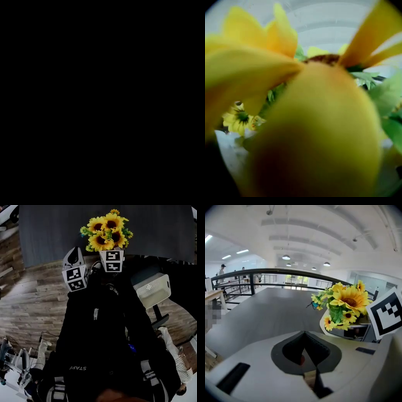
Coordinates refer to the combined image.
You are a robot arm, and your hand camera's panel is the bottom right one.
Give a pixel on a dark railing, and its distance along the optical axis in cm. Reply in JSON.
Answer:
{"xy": [276, 272], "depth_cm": 72.2}

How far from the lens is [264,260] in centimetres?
322.2

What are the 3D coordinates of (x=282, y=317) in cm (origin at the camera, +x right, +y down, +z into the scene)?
(-9.7, 6.6, 25.8)

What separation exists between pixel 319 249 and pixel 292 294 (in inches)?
196.40

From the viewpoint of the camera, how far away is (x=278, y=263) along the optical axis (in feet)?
16.607

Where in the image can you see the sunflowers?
[345,305]

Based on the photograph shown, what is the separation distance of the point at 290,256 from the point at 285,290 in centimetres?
562.8

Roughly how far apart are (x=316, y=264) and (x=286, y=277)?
3.579 meters

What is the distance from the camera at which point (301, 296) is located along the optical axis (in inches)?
22.44

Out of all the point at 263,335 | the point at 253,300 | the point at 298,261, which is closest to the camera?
the point at 263,335

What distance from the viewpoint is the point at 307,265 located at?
216.48 inches

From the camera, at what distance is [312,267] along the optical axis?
18.696 feet

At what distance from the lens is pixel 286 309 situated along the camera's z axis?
32.7cm

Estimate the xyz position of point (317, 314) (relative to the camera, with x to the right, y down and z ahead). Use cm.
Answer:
(7.6, 6.2, 31.8)

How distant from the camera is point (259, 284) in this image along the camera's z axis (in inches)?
30.46

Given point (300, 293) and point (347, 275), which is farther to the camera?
point (347, 275)

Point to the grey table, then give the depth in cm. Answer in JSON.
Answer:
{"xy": [269, 317], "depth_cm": 24.4}

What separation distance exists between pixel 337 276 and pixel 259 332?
18.099 feet

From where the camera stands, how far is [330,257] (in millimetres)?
3975

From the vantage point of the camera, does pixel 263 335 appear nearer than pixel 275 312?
Yes
